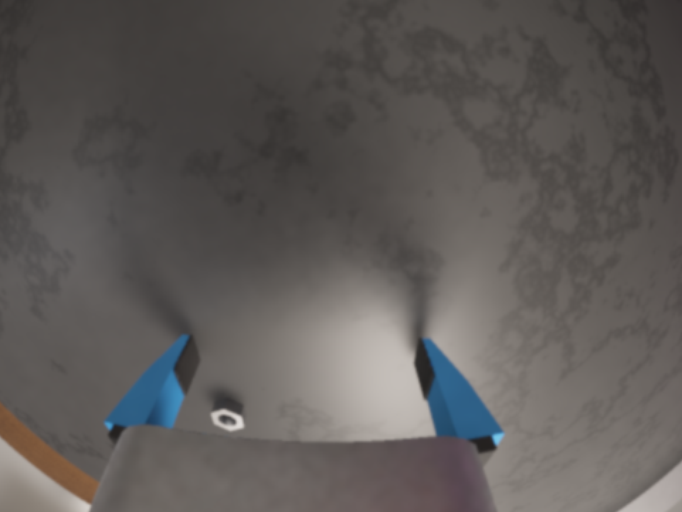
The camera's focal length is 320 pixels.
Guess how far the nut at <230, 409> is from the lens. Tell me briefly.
The depth is 5.6 inches.
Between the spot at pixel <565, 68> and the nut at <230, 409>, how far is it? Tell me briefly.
It's about 8.3 inches.
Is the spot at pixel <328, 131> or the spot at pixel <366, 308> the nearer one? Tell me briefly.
Going with the spot at pixel <328, 131>.
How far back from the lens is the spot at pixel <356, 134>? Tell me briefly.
About 3.9 inches from the camera.
